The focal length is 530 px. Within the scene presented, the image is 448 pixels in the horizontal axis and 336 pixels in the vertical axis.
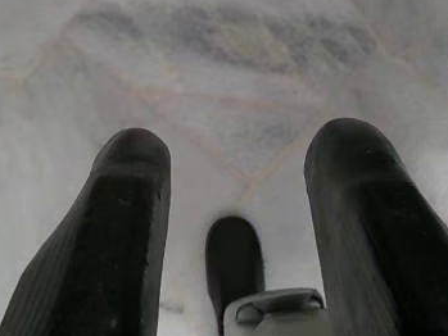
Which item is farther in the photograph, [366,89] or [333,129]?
[366,89]

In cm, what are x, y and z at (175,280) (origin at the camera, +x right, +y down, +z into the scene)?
(-6.1, 14.1, 66.7)

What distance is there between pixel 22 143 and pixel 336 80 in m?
0.411

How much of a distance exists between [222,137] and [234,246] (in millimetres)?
136

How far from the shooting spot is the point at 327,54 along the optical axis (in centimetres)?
66.6

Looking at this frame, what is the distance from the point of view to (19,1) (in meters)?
0.649

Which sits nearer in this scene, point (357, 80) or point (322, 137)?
point (322, 137)

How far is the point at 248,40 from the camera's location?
662 mm

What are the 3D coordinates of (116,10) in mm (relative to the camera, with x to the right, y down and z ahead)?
(-139, -203, 654)

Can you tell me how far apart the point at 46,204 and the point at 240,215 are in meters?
0.246

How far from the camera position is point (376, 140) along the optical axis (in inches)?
3.95

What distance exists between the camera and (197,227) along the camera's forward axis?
26.23 inches

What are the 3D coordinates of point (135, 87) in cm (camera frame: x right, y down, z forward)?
(-11.3, -10.2, 65.8)

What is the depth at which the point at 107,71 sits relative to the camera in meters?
0.656

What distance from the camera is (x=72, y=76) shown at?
65.5 cm

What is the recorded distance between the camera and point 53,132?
0.656 metres

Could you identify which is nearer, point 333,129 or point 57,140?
point 333,129

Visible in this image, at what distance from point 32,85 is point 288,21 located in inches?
13.38

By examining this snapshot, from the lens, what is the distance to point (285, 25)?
663 millimetres

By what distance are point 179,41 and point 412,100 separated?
0.310 m

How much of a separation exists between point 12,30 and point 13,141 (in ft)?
0.475
